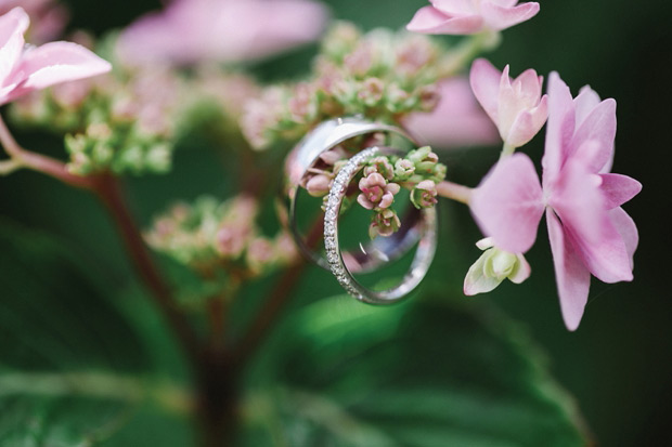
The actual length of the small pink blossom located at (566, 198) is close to 28 mm.
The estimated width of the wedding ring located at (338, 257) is 17 mm.
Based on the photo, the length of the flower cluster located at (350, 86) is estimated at 29 mm.
